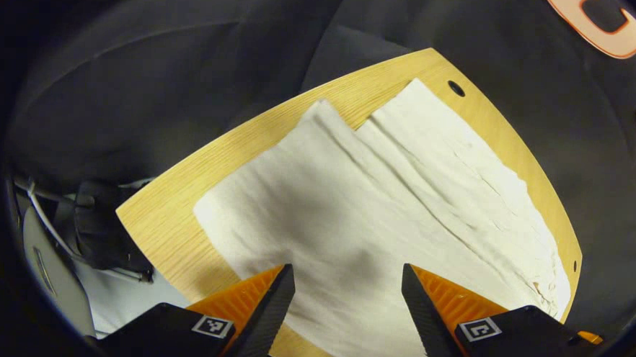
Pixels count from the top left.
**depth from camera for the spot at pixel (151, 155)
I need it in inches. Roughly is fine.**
24

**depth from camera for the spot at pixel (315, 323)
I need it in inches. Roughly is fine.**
7

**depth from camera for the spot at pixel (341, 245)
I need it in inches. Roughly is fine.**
8

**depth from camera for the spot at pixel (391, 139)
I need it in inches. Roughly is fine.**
11

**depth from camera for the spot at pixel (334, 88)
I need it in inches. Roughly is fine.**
11

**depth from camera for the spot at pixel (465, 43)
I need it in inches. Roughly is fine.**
16

